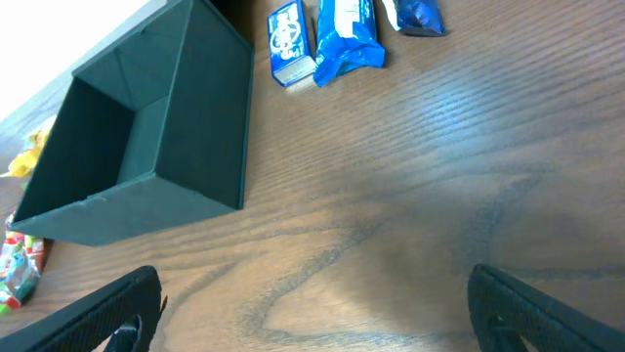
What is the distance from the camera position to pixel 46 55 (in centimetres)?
67.3

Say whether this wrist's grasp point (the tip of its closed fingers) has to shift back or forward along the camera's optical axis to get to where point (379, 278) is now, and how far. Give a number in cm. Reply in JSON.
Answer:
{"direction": "forward", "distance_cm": 8.4}

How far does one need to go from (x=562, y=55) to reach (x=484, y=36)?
46mm

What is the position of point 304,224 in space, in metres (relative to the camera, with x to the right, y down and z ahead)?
(-0.004, 0.034, 0.218)

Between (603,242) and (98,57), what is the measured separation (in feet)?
1.42

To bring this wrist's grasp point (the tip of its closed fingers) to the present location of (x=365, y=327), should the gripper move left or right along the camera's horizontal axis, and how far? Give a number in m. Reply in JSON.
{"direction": "right", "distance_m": 0.031}

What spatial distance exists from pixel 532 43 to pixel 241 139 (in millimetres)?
217

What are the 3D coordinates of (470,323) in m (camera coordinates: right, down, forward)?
(0.077, 0.071, 0.150)

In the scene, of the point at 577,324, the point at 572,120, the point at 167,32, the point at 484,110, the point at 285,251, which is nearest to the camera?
the point at 577,324

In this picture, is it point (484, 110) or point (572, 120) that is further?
point (484, 110)

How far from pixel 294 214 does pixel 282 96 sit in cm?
11.3

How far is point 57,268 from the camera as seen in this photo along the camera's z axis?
367mm

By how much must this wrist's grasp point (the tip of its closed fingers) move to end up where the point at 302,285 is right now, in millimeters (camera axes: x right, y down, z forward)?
(-4, 35, 107)

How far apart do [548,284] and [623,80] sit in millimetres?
109

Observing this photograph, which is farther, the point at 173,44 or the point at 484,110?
the point at 173,44

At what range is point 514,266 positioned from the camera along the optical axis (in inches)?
5.88

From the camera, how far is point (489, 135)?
179mm

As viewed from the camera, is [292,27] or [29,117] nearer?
[292,27]

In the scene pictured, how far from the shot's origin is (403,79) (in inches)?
8.77

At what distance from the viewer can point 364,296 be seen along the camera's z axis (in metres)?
0.18

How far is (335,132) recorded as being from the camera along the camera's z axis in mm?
236

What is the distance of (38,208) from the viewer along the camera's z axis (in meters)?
0.28

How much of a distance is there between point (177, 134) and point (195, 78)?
5.3 centimetres

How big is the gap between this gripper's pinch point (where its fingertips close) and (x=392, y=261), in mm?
98

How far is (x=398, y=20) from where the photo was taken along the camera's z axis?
220 mm

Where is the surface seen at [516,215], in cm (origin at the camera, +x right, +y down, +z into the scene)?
(10.3, 2.0, 15.7)

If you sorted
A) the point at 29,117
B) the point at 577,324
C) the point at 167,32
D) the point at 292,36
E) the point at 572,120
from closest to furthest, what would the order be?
1. the point at 577,324
2. the point at 572,120
3. the point at 292,36
4. the point at 167,32
5. the point at 29,117
